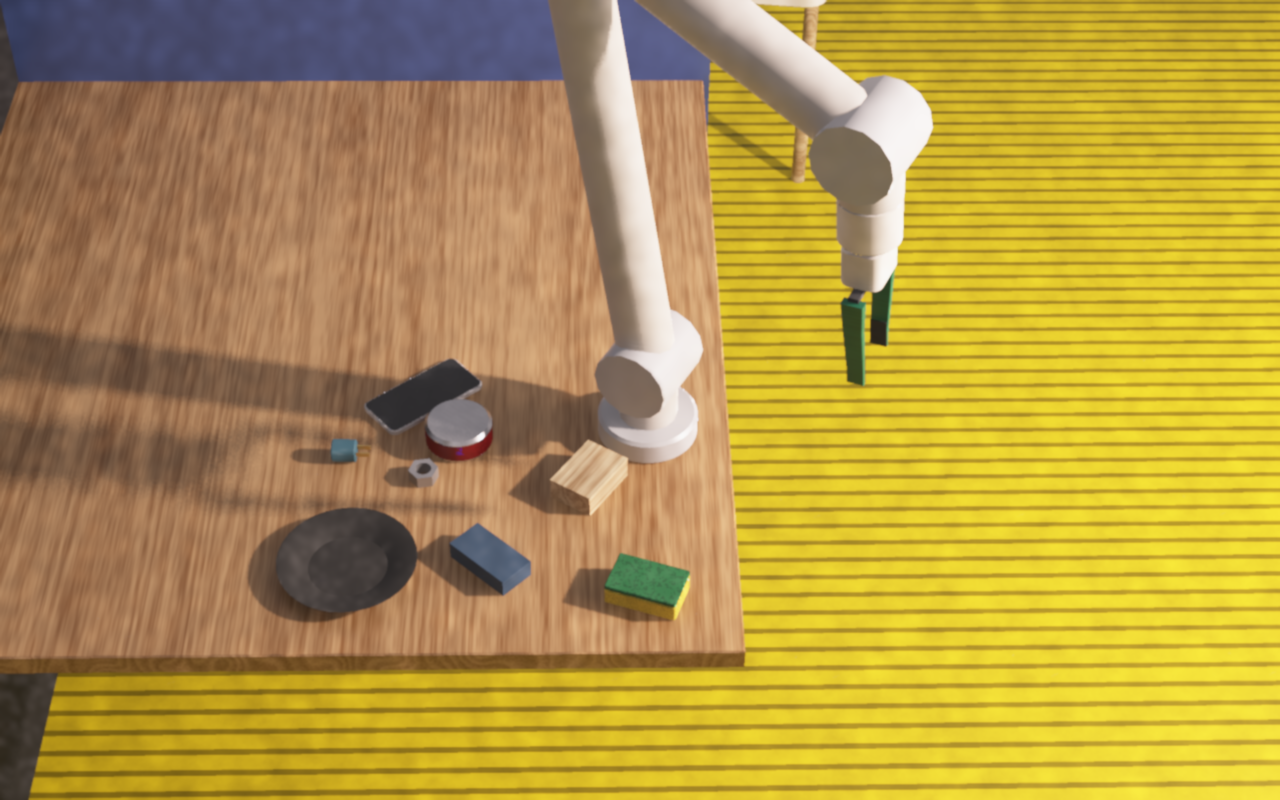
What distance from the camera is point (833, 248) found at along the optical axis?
13.786 feet

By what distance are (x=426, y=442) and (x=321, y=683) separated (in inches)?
35.92

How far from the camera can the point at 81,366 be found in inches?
106.59

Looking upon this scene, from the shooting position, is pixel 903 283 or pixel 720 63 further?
pixel 903 283

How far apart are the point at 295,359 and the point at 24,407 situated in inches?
13.72

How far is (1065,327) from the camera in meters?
4.035

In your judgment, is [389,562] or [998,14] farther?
[998,14]

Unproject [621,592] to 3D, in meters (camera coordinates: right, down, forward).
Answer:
(-0.021, 0.223, 2.400)

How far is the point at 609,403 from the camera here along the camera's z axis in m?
2.556

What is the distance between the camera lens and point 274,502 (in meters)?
2.534

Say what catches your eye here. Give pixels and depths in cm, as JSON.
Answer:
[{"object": "can", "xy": [458, 430], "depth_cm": 257.9}, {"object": "plate", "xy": [346, 559], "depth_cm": 246.2}]

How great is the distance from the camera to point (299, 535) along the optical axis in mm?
2475

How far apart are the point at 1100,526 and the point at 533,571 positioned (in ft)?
4.981

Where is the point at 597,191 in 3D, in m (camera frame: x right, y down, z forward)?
(-0.049, -0.238, 2.361)

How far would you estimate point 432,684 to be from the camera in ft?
11.077

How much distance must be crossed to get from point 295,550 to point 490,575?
0.239 metres

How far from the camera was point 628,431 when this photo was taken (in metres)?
2.581
